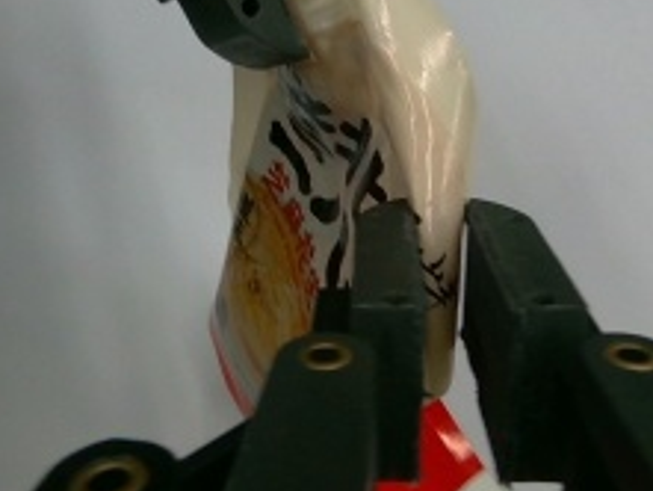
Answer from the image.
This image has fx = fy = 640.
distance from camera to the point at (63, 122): 30.6 cm.
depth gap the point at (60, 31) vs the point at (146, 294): 6.3 cm.
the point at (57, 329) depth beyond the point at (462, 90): 16.9 cm.
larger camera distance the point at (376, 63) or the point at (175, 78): The point at (175, 78).
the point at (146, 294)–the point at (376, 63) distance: 20.2 cm.
